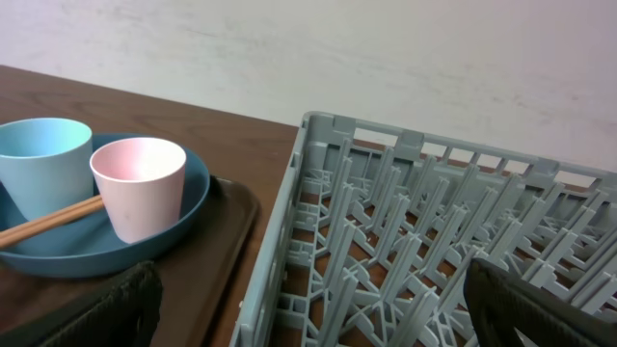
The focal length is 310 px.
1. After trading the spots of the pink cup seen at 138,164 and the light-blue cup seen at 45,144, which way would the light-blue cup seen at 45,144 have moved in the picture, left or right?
right
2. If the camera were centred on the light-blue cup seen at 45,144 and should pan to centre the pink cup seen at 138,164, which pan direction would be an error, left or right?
left
